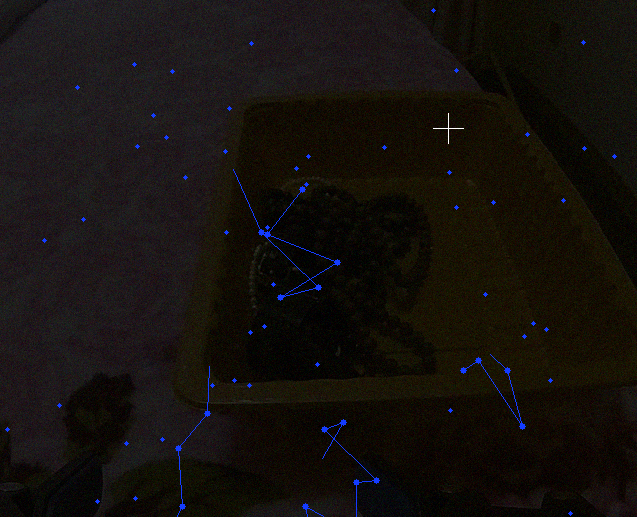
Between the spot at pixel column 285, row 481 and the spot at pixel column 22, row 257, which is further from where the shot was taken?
the spot at pixel column 22, row 257
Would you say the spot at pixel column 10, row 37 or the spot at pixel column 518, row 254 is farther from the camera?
the spot at pixel column 10, row 37
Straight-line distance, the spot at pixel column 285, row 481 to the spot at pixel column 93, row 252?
21.9 cm
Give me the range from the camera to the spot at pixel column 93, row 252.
33.9 cm
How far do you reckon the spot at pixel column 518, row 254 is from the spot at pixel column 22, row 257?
34.3 cm
